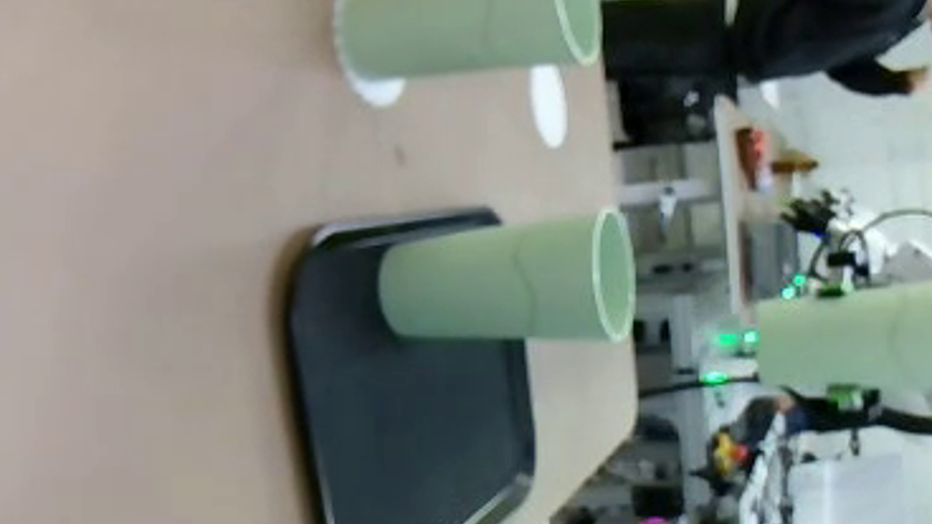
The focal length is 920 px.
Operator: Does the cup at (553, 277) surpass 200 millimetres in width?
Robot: No
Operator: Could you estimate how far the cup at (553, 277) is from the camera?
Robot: Roughly 22.4 inches
